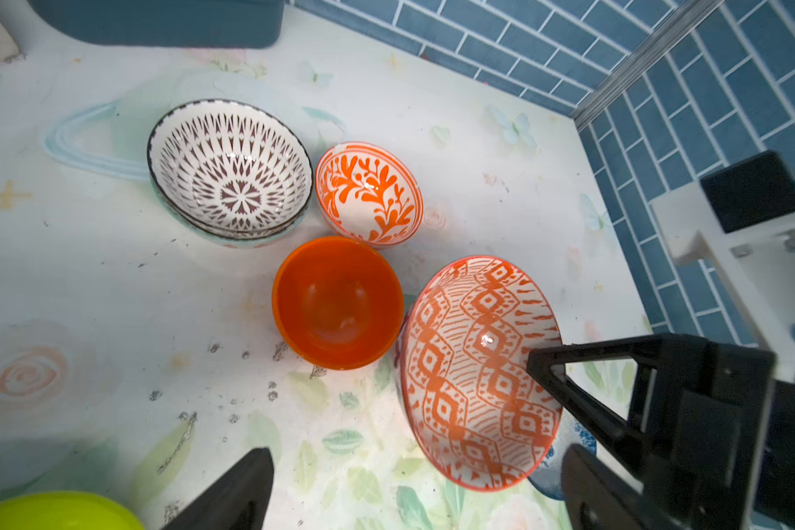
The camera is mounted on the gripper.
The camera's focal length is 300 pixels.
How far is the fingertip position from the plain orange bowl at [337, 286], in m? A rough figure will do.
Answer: The straight-line distance between the gripper tips and the plain orange bowl at [337, 286] is 0.22 m.
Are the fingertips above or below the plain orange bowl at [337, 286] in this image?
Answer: In the image, the fingertips are below the plain orange bowl at [337, 286].
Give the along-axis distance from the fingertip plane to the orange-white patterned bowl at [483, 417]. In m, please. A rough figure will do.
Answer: To be level with the orange-white patterned bowl at [483, 417], the gripper must still advance 0.08 m.
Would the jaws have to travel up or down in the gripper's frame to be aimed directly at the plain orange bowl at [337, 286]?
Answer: In gripper coordinates, pointing straight at the plain orange bowl at [337, 286] requires the gripper to move down.
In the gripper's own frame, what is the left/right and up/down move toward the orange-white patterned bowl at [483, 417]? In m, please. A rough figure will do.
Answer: The sideways and vertical offset from the gripper's axis to the orange-white patterned bowl at [483, 417] is 0.04 m right and 0.07 m down.
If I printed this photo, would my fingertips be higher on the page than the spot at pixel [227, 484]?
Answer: Yes.
